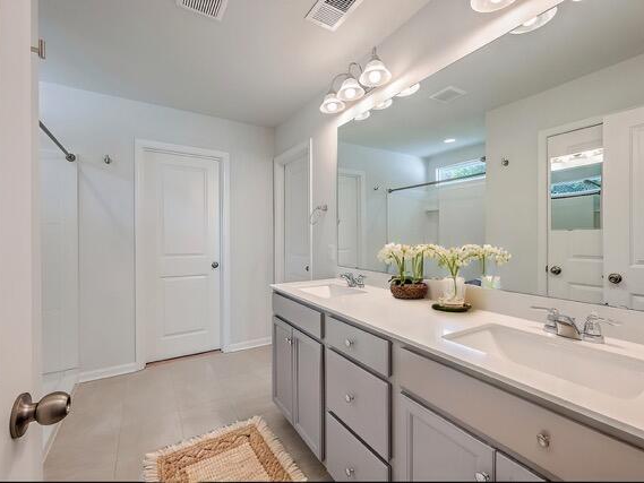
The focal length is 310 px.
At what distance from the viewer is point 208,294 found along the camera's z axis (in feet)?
10.0

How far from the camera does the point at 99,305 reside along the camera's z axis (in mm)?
2480

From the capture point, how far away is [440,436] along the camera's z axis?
2.77ft

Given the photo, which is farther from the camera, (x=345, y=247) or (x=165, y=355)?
(x=165, y=355)

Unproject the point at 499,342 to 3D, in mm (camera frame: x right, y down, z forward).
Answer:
(657, 373, 1137)

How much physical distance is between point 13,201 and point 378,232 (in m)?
1.80

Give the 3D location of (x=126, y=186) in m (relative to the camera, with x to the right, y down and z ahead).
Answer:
(-1.67, -0.47, 2.58)

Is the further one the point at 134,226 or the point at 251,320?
the point at 251,320

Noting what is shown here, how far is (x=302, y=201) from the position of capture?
291cm

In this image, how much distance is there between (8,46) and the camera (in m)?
0.51

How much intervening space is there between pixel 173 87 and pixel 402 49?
68.8 inches

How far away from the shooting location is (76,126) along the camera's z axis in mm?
2387

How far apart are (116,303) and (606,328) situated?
3091 millimetres

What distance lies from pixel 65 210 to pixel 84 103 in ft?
2.90

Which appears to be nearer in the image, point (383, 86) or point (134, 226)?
point (383, 86)

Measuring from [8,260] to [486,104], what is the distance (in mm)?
1696

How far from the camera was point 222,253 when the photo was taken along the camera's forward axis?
307 cm

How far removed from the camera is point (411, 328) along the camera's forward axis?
1.10m

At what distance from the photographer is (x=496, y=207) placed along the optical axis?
1.40 meters

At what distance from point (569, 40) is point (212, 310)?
315cm

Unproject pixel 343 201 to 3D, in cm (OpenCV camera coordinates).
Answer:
(16, -30, 235)

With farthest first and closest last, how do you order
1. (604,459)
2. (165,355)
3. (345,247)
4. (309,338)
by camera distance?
(165,355), (345,247), (309,338), (604,459)

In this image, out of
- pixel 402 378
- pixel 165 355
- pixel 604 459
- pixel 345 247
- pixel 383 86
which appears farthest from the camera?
pixel 165 355
